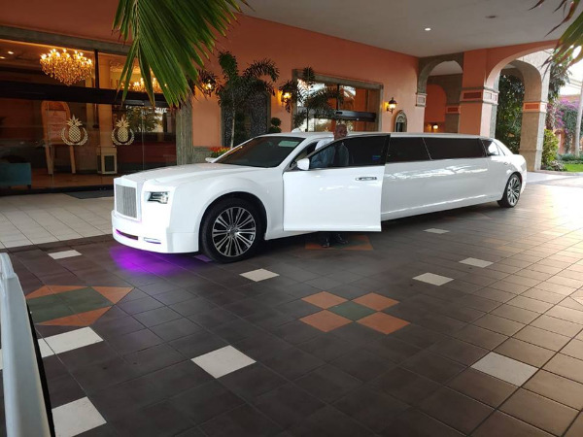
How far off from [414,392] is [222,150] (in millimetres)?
9493

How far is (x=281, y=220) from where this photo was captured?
5.82 metres

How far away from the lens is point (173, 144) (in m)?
12.4

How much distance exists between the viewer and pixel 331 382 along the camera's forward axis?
9.53 ft

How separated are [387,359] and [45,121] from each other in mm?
10288

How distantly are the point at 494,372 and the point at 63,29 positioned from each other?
10.9 meters

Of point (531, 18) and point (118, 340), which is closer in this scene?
point (118, 340)

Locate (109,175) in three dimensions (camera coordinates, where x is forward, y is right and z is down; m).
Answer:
(12.02, -4.73, -1.12)

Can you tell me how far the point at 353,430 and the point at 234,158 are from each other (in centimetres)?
472

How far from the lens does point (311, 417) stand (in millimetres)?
2545

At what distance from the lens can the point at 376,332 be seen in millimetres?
3645

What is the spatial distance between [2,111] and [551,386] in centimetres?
1109

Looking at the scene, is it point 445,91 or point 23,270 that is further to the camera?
point 445,91

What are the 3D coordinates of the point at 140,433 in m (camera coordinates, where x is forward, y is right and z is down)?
(2.40, -0.78, 1.12)

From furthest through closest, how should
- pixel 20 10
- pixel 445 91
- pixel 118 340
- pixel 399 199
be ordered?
pixel 445 91
pixel 20 10
pixel 399 199
pixel 118 340

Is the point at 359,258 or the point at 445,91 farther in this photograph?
the point at 445,91

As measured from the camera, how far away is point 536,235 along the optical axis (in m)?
7.23

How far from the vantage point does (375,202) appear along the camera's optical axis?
5934 millimetres

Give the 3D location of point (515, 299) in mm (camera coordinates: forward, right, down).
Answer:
(4391, 2127, 770)

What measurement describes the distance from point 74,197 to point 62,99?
2354mm

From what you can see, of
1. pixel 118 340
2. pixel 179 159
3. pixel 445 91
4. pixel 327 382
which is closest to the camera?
pixel 327 382

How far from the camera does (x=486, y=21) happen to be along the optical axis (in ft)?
42.4

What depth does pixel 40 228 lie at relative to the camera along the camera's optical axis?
7.11 meters
